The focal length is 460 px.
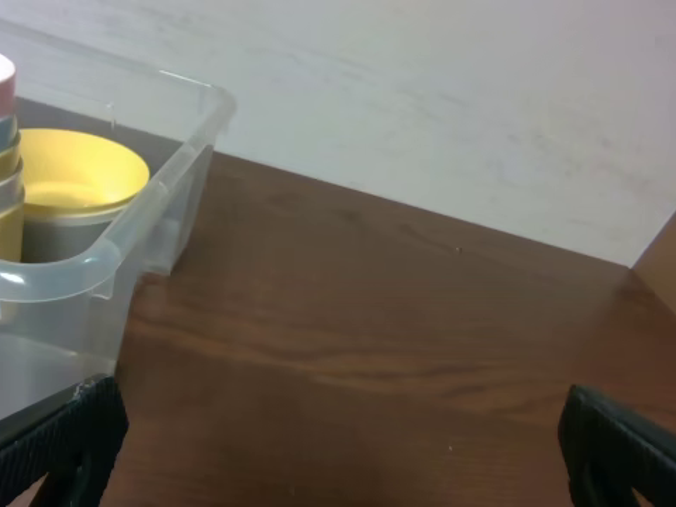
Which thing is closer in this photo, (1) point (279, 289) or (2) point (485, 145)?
(1) point (279, 289)

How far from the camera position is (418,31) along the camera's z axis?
516mm

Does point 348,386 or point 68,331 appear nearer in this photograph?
point 68,331

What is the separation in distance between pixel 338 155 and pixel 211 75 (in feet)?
0.596

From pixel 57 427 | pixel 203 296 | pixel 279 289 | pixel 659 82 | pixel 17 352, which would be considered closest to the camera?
pixel 57 427

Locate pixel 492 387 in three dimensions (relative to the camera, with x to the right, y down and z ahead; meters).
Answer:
(0.125, 0.109, 0.372)

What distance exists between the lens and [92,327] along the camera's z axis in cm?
20.4

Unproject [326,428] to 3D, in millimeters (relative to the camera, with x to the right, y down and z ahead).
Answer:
(-8, 112, 291)

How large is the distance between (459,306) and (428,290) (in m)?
0.034

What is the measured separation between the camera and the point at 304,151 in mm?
593

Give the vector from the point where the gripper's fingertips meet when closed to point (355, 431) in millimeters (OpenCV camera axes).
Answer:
(12, 81, 201)

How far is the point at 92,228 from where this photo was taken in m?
0.295

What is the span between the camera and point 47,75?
0.359 m

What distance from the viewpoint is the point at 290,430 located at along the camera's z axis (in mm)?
282

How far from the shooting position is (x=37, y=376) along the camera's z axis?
191 millimetres

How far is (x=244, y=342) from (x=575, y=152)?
20.12 inches

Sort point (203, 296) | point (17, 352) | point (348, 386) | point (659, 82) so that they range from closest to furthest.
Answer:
point (17, 352) < point (348, 386) < point (203, 296) < point (659, 82)

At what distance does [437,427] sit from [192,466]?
16.6 cm

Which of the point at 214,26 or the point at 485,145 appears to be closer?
the point at 214,26

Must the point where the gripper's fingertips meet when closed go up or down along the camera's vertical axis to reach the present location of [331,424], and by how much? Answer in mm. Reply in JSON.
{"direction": "down", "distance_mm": 76}

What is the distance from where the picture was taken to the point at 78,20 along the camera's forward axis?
1.655 ft

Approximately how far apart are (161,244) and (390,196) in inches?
14.01

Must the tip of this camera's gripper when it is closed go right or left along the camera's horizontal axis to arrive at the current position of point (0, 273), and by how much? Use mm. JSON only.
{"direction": "left", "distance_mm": 113}

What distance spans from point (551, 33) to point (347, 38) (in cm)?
23.7

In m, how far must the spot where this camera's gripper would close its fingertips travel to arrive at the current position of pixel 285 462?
0.192

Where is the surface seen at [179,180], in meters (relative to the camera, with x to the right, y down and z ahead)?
(-0.087, -0.040, 0.250)

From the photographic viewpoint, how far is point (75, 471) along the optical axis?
0.273 feet
